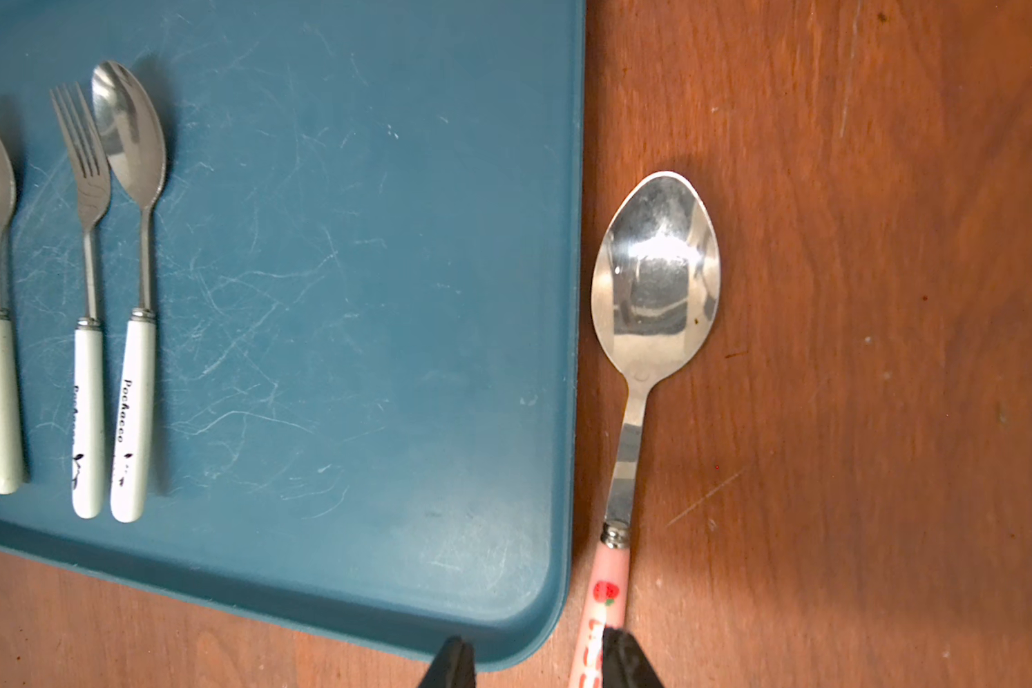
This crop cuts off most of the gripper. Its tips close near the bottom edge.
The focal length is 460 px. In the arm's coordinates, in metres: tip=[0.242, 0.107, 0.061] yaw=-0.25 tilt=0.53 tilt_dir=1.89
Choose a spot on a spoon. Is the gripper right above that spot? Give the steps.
Spoon: at (658, 261)
Where the gripper would land: (588, 586)
Error right in the image ~ 0.019 m
Error up in the image ~ 0.084 m
Image right, in the arm's axes = (cos(yaw), sin(yaw)) = (cos(-0.25), sin(-0.25)) = (0.969, -0.247)
Image up, in the arm's axes = (-sin(yaw), cos(yaw)) = (0.247, 0.969)
Move = error right * image right + error up * image up = 0.019 * (0.969, -0.247) + 0.084 * (0.247, 0.969) = (0.039, 0.077) m
Goal = tip + move = (0.242, 0.107) + (0.039, 0.077) = (0.281, 0.184) m
Distance to move = sqrt(0.039**2 + 0.077**2) = 0.086 m
Lined up (within 0.02 m)? 0.086 >= 0.02, so no
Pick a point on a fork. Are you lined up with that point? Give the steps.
Fork: at (88, 157)
Where the gripper would land: (588, 586)
Error right in the image ~ -0.232 m
Error up in the image ~ 0.148 m
Image right, in the arm's axes = (cos(yaw), sin(yaw)) = (cos(-0.25), sin(-0.25)) = (0.969, -0.247)
Image up, in the arm's axes = (-sin(yaw), cos(yaw)) = (0.247, 0.969)
Move = error right * image right + error up * image up = -0.232 * (0.969, -0.247) + 0.148 * (0.247, 0.969) = (-0.188, 0.201) m
Goal = tip + move = (0.242, 0.107) + (-0.188, 0.201) = (0.054, 0.308) m
Distance to move = sqrt((-0.188)**2 + 0.201**2) = 0.275 m
Lined up (within 0.02 m)? 0.275 >= 0.02, so no
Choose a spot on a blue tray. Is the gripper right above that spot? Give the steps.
Blue tray: at (359, 505)
Where the gripper would land: (588, 586)
Error right in the image ~ -0.086 m
Error up in the image ~ 0.013 m
Image right, in the arm's axes = (cos(yaw), sin(yaw)) = (cos(-0.25), sin(-0.25)) = (0.969, -0.247)
Image up, in the arm's axes = (-sin(yaw), cos(yaw)) = (0.247, 0.969)
Move = error right * image right + error up * image up = -0.086 * (0.969, -0.247) + 0.013 * (0.247, 0.969) = (-0.080, 0.034) m
Goal = tip + move = (0.242, 0.107) + (-0.080, 0.034) = (0.162, 0.141) m
Distance to move = sqrt((-0.080)**2 + 0.034**2) = 0.087 m
Lined up (within 0.02 m)? 0.087 >= 0.02, so no
